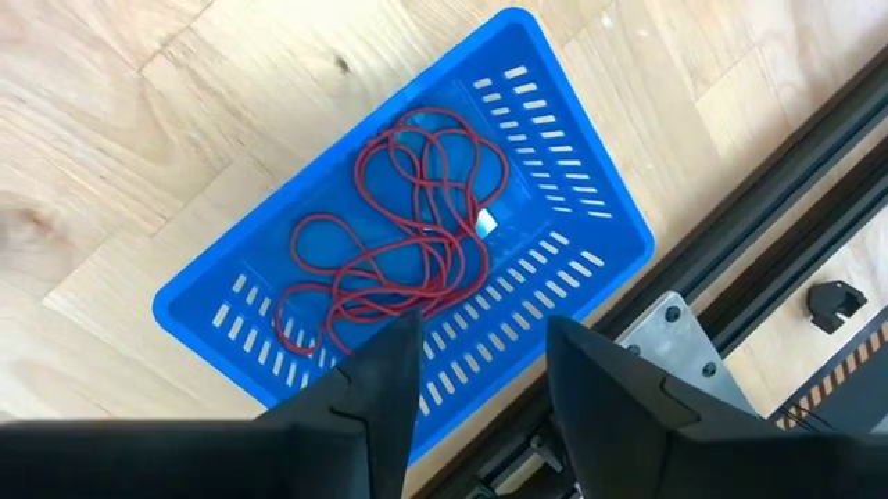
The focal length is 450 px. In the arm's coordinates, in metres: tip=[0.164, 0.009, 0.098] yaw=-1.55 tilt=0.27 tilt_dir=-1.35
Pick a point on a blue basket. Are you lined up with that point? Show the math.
Blue basket: at (569, 240)
Spot straight below the gripper: (409, 224)
Gap right in the picture ≈ 0.074 m
Gap up in the picture ≈ -0.009 m
Picture right, in the arm's axes = (cos(yaw), sin(yaw)) = (cos(-1.55), sin(-1.55)) = (0.021, -1.000)
Picture up, in the arm's axes = (-sin(yaw), cos(yaw)) = (1.000, 0.021)
Move = gap right × picture right + gap up × picture up = 0.074 × (0.021, -1.000) + (-0.009) × (1.000, 0.021) = (-0.007, -0.074) m
New position = tip + move = (0.164, 0.009) + (-0.007, -0.074) = (0.157, -0.065) m
Length of the move = √((-0.007)² + (-0.074)²) = 0.074 m
Lined up (within 0.02 m)? 0.074 ≥ 0.02, so no
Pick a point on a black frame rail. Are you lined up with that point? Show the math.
Black frame rail: at (834, 130)
Spot straight below the gripper: (409, 224)
Gap right in the picture ≈ 0.241 m
Gap up in the picture ≈ 0.040 m
Picture right, in the arm's axes = (cos(yaw), sin(yaw)) = (cos(-1.55), sin(-1.55)) = (0.021, -1.000)
Picture up, in the arm's axes = (-sin(yaw), cos(yaw)) = (1.000, 0.021)
Move = gap right × picture right + gap up × picture up = 0.241 × (0.021, -1.000) + 0.040 × (1.000, 0.021) = (0.045, -0.240) m
New position = tip + move = (0.164, 0.009) + (0.045, -0.240) = (0.209, -0.231) m
Length of the move = √(0.045² + (-0.240)²) = 0.244 m
Lined up (within 0.02 m)? 0.244 ≥ 0.02, so no
